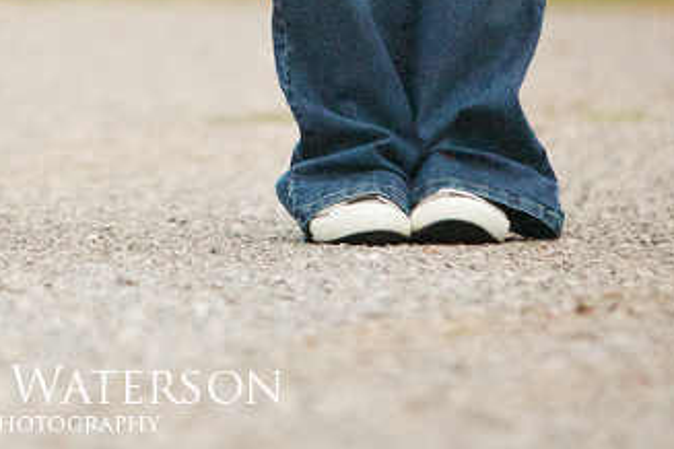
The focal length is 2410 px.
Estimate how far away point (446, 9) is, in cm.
294.2
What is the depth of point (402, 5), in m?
2.99
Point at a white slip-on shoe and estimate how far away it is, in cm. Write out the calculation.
Pixel: (458, 219)
Edges: (413, 217), (510, 223)
Apparent size = sqrt((510 - 413)^2 + (223 - 217)^2) = 97 px
Physical size: about 11.5 cm
Depth = focal length * physical size / apparent size = 2410 * 11.5 / 97 = 285.7 cm
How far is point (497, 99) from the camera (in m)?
2.93
